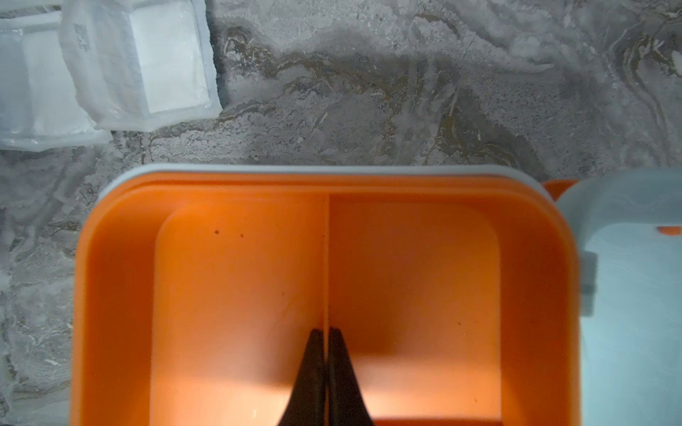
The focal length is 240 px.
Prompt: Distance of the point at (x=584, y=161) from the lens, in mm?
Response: That's 204 mm.

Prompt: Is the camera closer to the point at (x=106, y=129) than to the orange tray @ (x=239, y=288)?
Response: no

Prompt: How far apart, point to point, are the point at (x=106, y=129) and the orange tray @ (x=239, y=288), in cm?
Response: About 19.3 cm apart.

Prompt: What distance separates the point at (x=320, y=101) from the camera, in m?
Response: Its depth is about 0.198 m.

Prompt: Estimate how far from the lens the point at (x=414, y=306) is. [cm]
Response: It's 11.0 cm away.

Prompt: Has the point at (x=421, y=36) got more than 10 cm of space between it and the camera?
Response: yes

